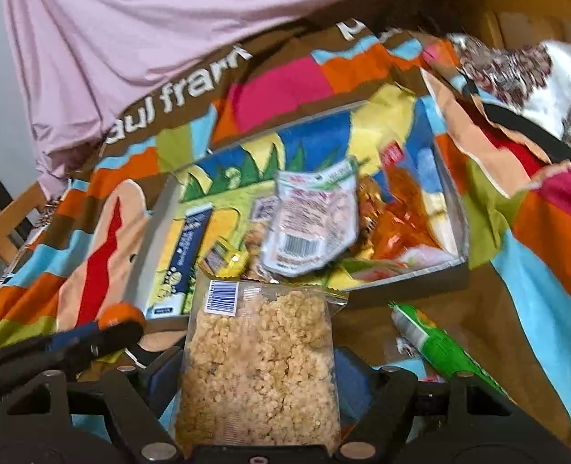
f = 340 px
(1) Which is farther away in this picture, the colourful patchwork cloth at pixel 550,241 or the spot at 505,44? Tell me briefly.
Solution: Probably the spot at 505,44.
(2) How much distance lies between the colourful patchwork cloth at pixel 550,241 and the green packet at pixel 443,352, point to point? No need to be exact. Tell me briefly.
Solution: That's roughly 10 cm.
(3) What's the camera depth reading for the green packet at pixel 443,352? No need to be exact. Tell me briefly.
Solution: The green packet at pixel 443,352 sits about 16 cm away.
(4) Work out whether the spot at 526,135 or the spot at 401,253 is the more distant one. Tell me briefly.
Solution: The spot at 526,135 lies farther out.
